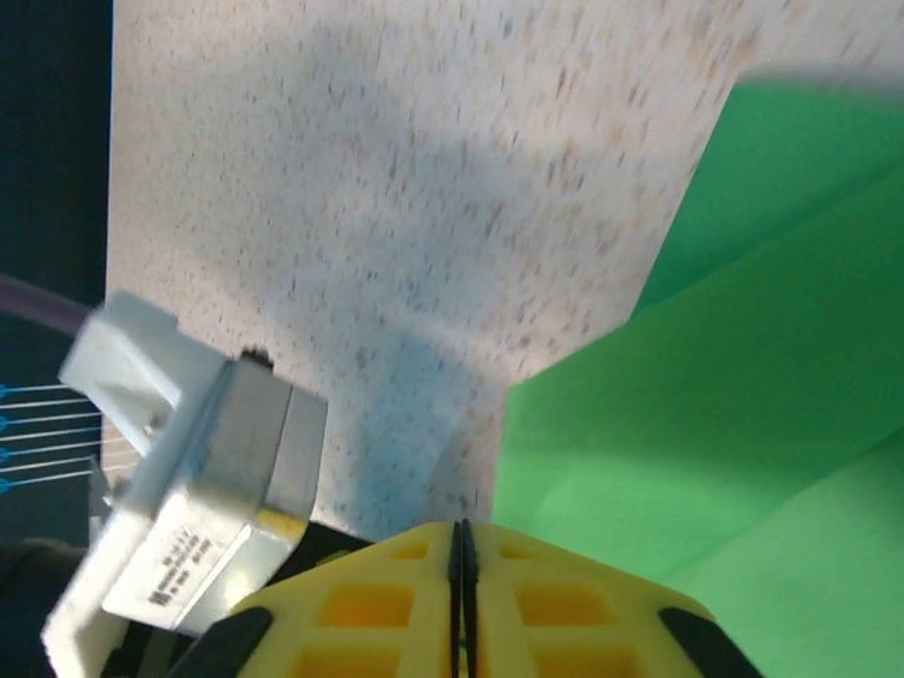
Input: how far left-right is the paper located at x=706, y=425 relative to the hand
No need to be exact.
Output: 5 cm to the right.
Input: if the hand moves 6 cm straight ahead, does it still fall short of the paper located at x=706, y=425
(yes/no)
Output: No.
